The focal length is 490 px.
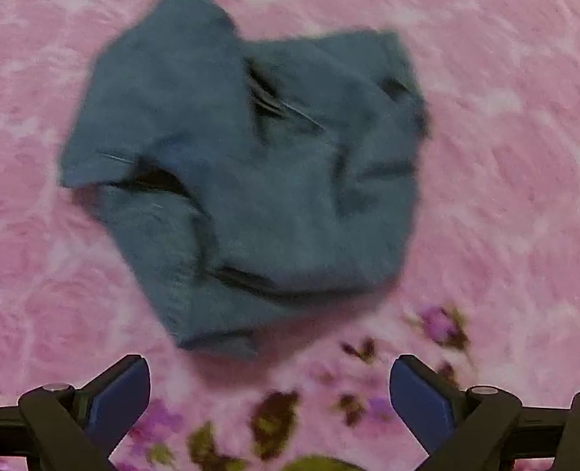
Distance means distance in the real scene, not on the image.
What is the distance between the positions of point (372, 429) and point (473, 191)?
0.741 feet

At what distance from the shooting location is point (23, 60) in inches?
25.19

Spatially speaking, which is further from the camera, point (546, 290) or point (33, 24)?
point (33, 24)

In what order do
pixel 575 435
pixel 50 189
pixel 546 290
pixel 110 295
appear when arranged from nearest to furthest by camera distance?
pixel 575 435
pixel 546 290
pixel 110 295
pixel 50 189

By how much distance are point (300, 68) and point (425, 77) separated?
0.13 meters

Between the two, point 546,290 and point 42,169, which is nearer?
point 546,290

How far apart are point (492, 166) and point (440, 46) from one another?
16.2 centimetres

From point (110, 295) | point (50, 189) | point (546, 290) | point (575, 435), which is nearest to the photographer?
point (575, 435)

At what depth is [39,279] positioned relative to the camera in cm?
46.4

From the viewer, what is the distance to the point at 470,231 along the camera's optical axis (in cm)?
41.1

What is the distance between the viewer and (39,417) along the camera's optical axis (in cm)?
7.6

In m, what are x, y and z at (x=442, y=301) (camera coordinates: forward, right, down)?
(0.389, 0.124, 0.053)

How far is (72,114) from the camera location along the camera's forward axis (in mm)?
563

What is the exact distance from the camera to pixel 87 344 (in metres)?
0.42

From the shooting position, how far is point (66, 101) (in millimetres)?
574

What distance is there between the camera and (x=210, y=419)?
0.38m

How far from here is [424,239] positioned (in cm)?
41.6

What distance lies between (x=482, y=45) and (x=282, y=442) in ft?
1.50

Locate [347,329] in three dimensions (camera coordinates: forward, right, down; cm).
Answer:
(39.2, 4.7, 7.5)

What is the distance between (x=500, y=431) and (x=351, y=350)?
31.4cm

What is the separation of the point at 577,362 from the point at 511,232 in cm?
12.6

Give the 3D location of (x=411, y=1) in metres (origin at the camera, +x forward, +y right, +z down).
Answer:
(0.541, 0.149, -0.283)
